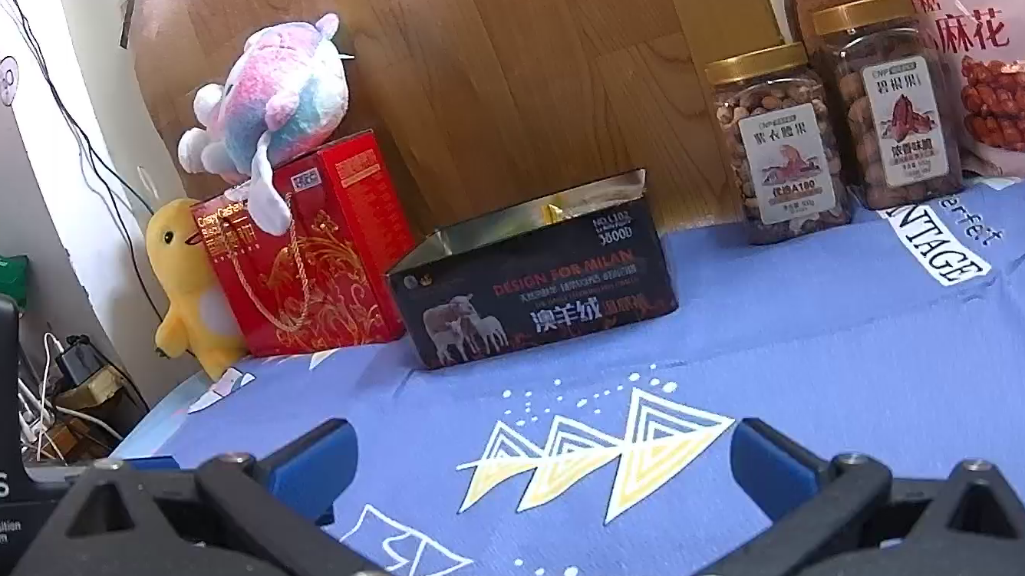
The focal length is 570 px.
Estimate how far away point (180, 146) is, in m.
0.53
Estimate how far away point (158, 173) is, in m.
0.69
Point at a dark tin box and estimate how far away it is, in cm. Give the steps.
Location: (566, 264)
Endpoints: (397, 305), (659, 239)
Apparent size = √((659 − 397)² + (305 − 239)²) = 270 px
Physical size ≈ 20.1 cm
Depth = focal length × physical size / apparent size = 570 × 20.1 / 270 = 42.4 cm
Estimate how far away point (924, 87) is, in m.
0.35
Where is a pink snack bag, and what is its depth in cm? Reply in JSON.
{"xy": [1010, 77], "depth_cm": 31.3}
